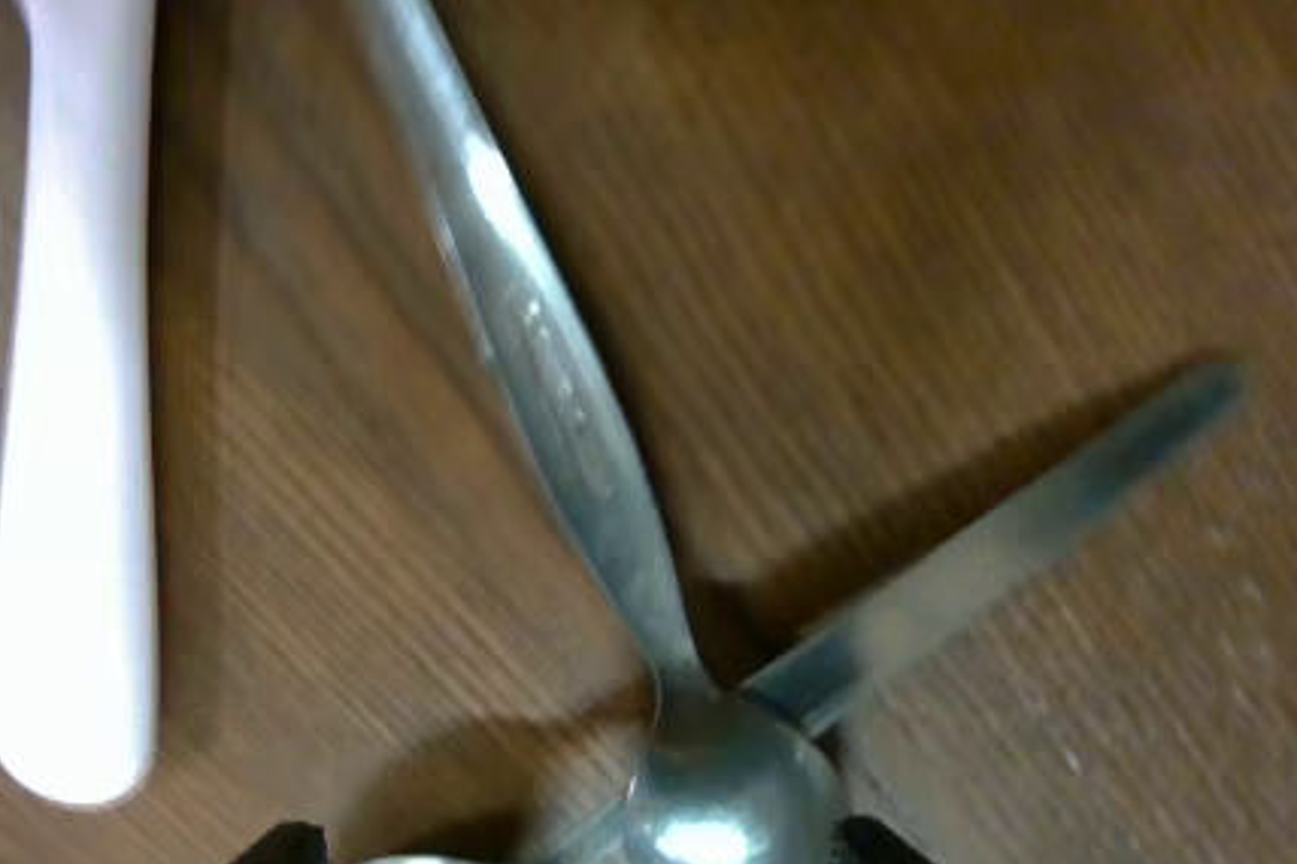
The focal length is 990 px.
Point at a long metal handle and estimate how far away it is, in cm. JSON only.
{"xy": [537, 353], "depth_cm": 11.1}
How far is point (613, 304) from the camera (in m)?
0.110
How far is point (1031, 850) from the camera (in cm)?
12.9
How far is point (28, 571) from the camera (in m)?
0.115
